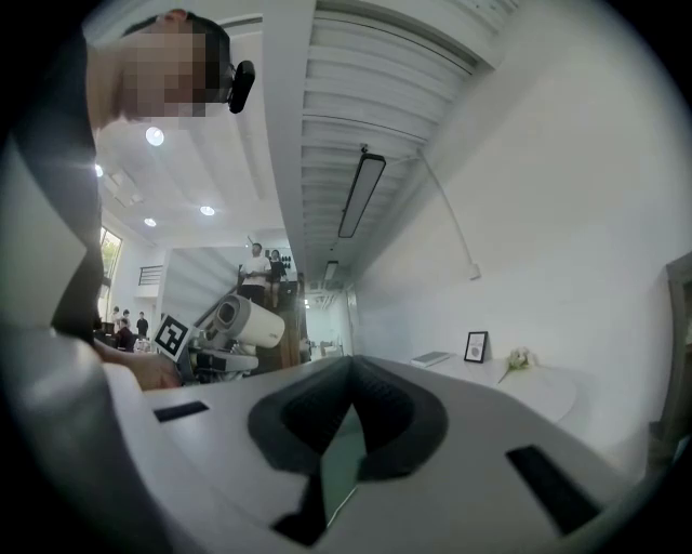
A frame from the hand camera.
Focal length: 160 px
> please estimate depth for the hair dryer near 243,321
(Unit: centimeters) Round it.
Roughly 22 centimeters.
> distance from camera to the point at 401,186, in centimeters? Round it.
177 centimeters, roughly.
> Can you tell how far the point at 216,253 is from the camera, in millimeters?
2744 millimeters from the camera.
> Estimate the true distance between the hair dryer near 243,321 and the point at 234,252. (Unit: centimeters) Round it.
Around 406 centimeters.
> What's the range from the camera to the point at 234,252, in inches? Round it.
Maybe 132 inches.
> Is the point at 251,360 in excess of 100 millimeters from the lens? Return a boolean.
True
